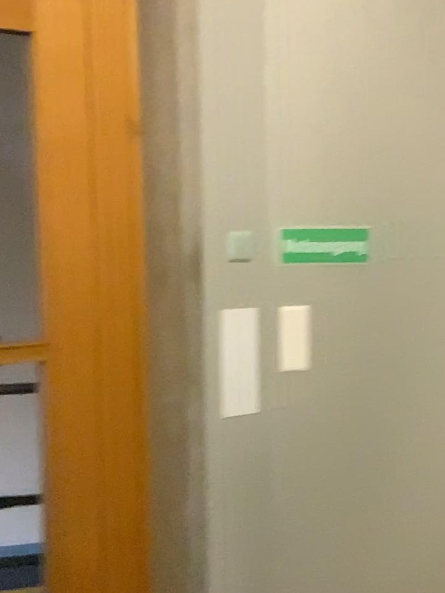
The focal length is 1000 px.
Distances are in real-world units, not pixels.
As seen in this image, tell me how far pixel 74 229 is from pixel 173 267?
0.98 ft

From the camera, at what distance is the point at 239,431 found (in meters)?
3.09

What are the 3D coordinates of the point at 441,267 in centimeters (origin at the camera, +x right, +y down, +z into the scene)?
(69, -9, 315)

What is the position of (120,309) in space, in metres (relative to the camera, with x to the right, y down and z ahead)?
(-0.30, 0.04, 3.00)

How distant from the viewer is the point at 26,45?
2862mm

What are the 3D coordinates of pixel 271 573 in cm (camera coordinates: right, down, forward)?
(16, 88, 316)

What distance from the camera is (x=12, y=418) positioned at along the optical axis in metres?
4.13

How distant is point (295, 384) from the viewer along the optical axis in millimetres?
3132

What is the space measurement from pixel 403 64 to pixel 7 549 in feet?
7.97

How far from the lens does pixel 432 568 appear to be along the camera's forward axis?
322 cm

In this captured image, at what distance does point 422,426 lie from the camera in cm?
319

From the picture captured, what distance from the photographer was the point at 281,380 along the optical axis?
3.12m

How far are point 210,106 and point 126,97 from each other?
0.25 metres

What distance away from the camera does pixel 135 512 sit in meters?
3.07

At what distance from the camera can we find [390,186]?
313cm
